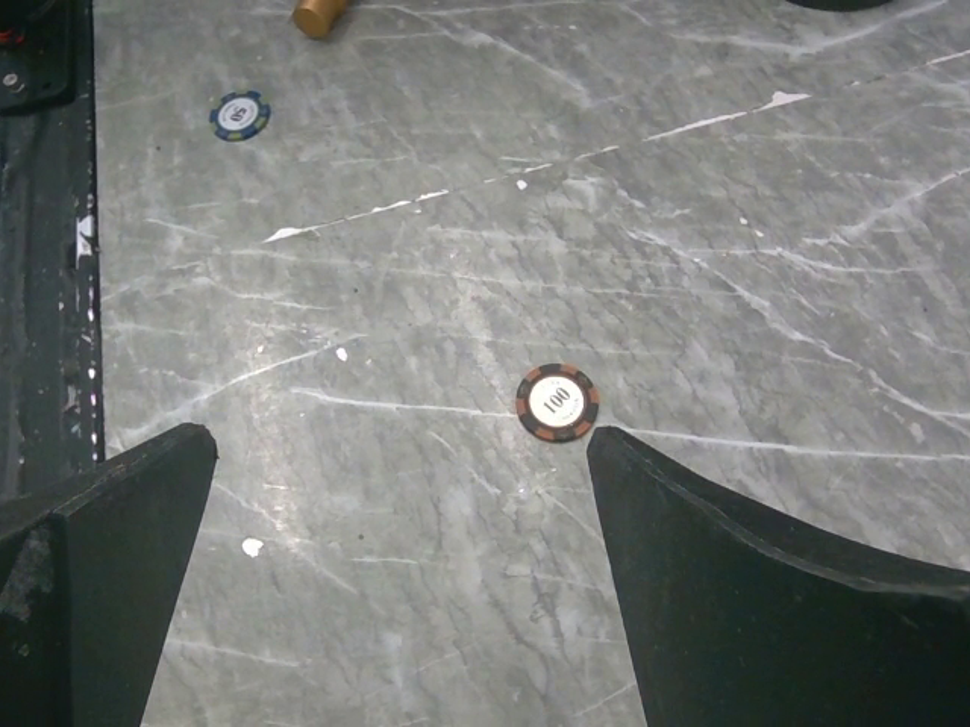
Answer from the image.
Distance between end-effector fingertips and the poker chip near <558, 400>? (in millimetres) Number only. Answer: 190
